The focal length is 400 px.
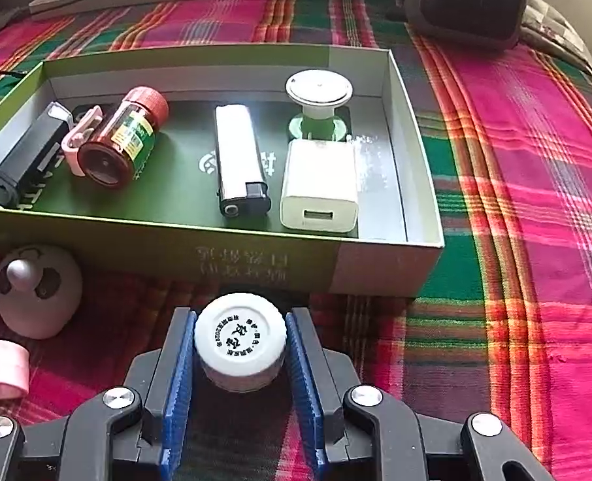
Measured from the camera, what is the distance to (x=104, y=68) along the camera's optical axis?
23.3cm

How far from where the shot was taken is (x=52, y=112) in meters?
0.19

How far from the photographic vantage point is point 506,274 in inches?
6.62

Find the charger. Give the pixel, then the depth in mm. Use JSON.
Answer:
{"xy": [319, 187], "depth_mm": 169}

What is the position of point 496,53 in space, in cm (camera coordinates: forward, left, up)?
(32.8, -20.3, 17.6)

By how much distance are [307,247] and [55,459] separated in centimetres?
10.1

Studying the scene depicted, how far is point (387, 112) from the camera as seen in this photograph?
0.761 ft

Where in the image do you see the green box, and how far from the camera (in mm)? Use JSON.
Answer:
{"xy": [396, 265], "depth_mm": 143}

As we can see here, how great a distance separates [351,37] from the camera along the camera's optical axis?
0.32 metres

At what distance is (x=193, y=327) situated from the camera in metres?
0.11

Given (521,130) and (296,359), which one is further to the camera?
(521,130)

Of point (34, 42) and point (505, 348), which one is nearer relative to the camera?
point (505, 348)

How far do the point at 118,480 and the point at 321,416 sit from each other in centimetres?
4.3

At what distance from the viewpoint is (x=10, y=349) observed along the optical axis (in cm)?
11.9

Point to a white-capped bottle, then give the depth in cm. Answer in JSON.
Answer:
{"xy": [240, 344], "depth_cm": 11.2}

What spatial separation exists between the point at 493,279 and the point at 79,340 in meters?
0.18

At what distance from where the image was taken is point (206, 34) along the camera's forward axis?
1.025ft

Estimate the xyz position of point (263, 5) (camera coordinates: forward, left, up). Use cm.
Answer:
(37.2, 2.7, 24.7)

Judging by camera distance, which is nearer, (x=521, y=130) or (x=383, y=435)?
(x=383, y=435)

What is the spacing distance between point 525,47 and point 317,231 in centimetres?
36.3
